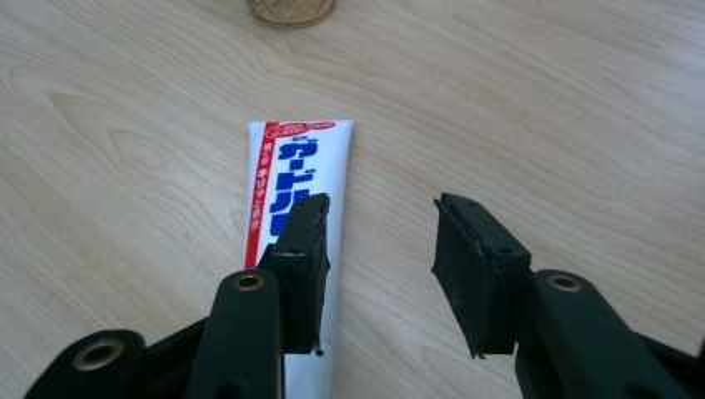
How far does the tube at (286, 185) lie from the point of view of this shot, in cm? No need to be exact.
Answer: Estimated at 17cm.
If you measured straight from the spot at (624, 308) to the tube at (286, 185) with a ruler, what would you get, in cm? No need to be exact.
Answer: Best guess: 17cm.
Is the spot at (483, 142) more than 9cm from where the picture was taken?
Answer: Yes.
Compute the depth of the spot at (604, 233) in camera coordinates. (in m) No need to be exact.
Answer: Depth: 0.19m.
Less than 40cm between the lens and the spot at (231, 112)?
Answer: Yes.
